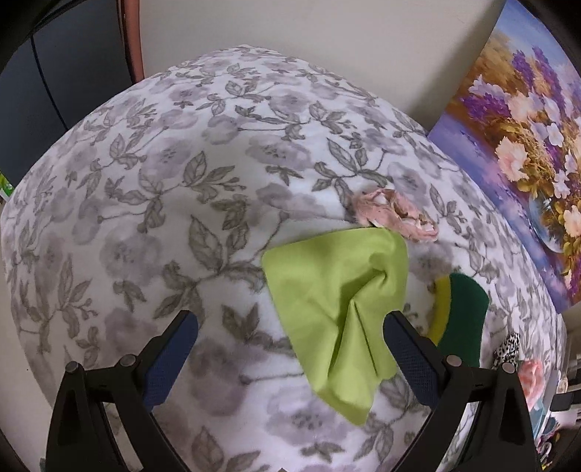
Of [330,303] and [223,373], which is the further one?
[330,303]

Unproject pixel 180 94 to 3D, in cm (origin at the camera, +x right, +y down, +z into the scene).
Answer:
(-17.7, -23.3, 28.6)

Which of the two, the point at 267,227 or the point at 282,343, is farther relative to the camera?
the point at 267,227

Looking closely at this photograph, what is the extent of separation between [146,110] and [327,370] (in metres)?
0.41

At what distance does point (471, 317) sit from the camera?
163 mm

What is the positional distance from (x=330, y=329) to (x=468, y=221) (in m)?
0.27

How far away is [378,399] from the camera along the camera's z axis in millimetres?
148

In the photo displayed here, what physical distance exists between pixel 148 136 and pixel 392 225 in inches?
12.11

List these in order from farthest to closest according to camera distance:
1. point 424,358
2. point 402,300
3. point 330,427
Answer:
point 402,300 > point 330,427 > point 424,358

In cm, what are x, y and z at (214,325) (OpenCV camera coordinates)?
(-5.9, 6.9, 15.9)

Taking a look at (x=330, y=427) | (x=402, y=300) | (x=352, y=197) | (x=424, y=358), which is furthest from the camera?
(x=352, y=197)

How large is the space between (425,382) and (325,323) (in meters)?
0.10

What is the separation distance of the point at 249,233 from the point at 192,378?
13.1 cm

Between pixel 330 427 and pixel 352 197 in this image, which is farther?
pixel 352 197

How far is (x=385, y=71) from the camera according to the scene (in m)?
0.34

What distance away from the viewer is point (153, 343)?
0.234 ft

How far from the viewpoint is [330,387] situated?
14.2 cm

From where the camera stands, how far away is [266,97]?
300 millimetres

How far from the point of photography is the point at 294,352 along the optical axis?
6.19 inches

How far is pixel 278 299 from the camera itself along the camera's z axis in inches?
6.73

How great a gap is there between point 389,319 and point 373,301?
0.244 feet

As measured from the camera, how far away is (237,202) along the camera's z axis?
0.670 ft

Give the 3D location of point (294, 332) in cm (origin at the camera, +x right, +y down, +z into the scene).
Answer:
(0.3, 7.3, 16.0)
